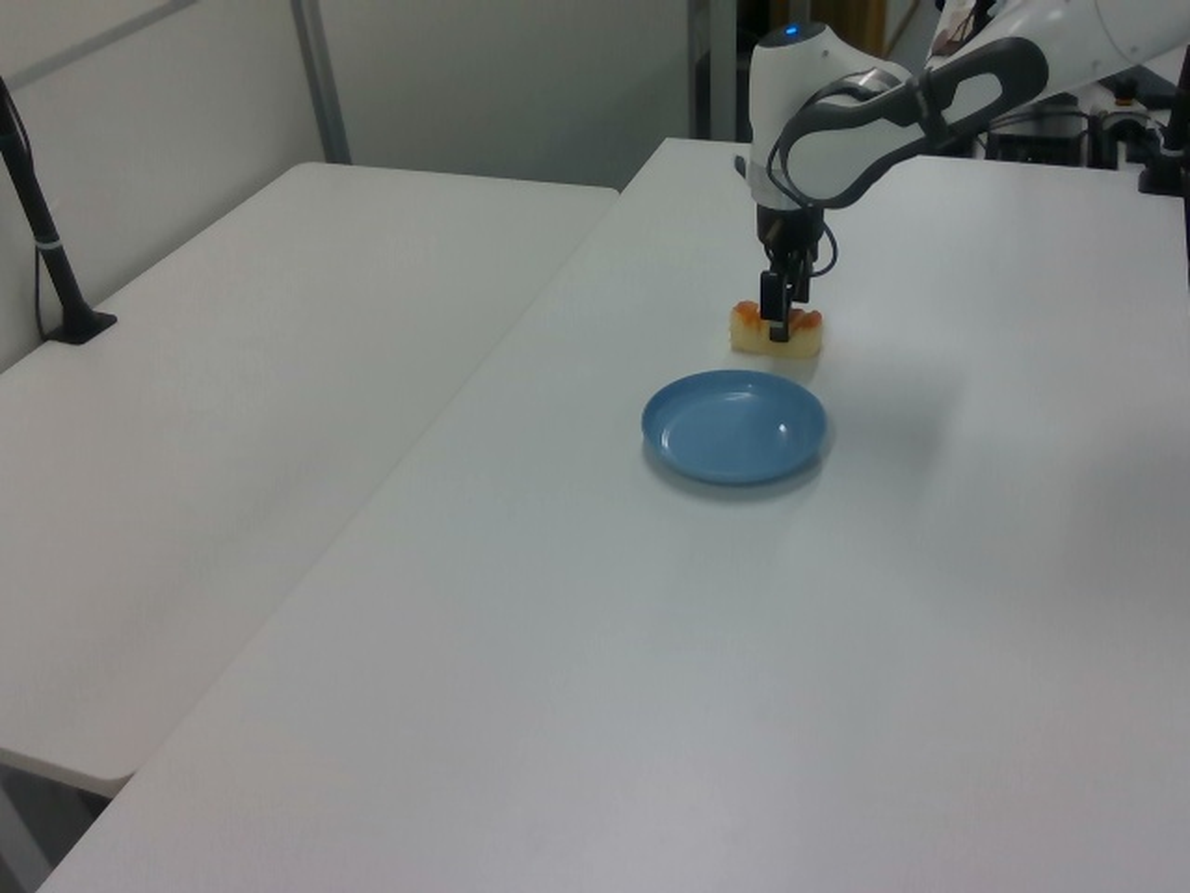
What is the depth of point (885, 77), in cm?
111.6
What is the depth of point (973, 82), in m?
0.976
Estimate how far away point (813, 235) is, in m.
1.262
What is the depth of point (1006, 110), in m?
0.979
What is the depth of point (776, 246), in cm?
127.0
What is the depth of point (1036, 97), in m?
0.975
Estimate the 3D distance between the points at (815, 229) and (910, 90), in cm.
26.8
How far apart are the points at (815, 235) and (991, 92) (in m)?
0.314
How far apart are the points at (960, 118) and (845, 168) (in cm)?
11.2
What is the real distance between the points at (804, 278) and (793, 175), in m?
0.291
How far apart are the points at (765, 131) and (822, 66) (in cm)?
8.8
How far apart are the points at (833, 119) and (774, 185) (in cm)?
16.6
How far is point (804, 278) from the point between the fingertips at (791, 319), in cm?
5.3
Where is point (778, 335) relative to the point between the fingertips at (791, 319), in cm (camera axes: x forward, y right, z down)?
-4.2, -2.3, 2.4
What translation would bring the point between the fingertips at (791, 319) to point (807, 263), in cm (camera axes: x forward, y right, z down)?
-3.4, 1.4, -6.2
